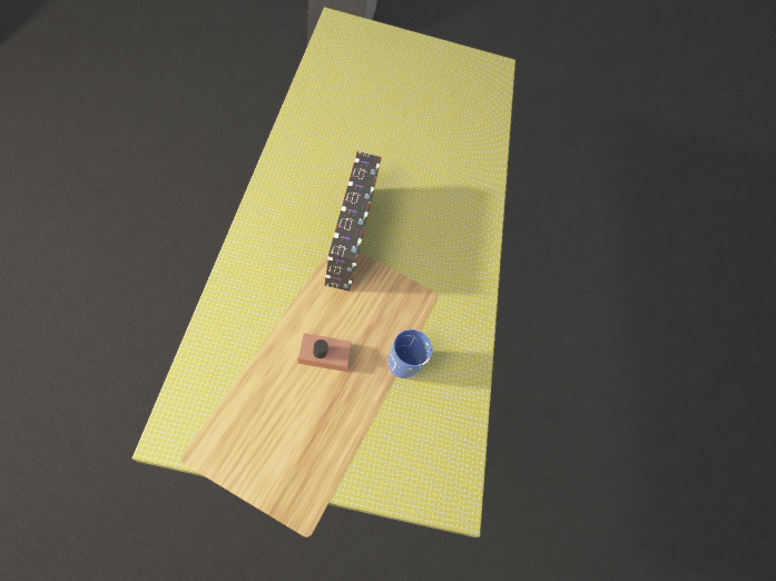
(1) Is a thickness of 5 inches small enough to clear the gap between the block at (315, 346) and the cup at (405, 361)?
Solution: Nope.
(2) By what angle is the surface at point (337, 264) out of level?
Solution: 90°.
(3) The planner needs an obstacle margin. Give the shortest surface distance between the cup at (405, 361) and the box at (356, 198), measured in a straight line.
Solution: 5 inches.
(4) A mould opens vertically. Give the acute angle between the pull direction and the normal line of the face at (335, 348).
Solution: 0°.
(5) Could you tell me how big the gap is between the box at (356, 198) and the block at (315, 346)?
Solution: 4 inches.
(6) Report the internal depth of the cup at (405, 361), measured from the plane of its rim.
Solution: 3 inches.
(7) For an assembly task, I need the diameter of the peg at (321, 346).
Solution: 1 inch.
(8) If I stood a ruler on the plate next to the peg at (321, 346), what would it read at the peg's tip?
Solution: 1 inch.
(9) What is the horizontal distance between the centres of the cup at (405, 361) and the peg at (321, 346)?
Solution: 6 inches.
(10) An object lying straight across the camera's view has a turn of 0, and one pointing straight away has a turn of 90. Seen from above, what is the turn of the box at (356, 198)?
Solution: 80°.
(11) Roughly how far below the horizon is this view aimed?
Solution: 59°.
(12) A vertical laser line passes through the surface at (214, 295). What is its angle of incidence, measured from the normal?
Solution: 0°.
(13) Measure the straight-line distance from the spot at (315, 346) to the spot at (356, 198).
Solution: 11 inches.
